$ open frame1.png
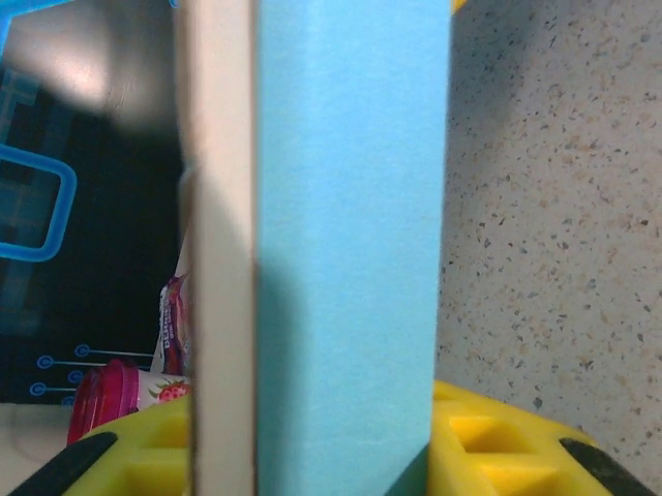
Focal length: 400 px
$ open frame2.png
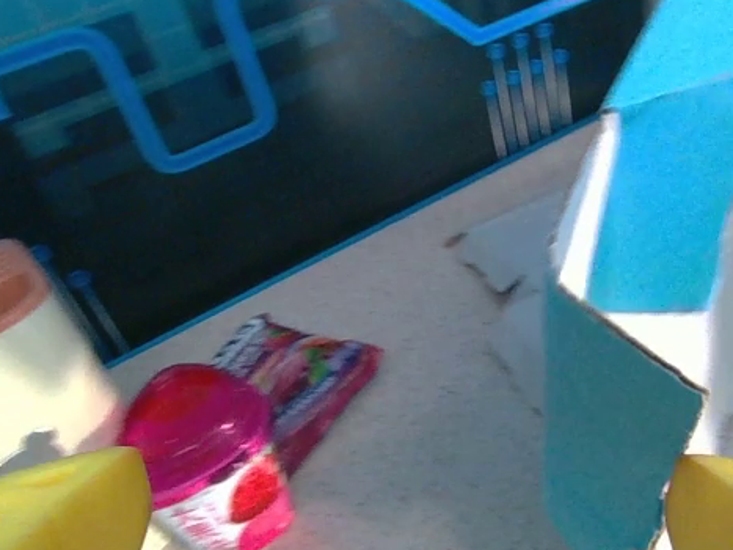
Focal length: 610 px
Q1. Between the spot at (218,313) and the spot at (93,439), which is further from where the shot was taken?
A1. spot at (218,313)

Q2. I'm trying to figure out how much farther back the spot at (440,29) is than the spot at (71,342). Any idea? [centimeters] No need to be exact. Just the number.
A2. 32

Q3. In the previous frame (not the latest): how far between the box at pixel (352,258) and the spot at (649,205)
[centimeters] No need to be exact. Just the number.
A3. 14

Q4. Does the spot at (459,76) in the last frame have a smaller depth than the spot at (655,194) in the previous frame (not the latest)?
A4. Nope.

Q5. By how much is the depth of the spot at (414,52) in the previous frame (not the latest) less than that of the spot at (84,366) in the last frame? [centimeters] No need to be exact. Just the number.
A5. 30

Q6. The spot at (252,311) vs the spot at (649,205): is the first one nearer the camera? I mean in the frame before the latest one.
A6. Yep.

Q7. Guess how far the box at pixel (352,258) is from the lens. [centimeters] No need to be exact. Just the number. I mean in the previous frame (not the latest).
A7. 6

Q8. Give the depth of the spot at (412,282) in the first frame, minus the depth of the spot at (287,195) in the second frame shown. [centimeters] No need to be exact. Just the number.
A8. -61

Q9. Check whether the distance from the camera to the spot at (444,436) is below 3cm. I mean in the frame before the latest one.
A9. Nope.

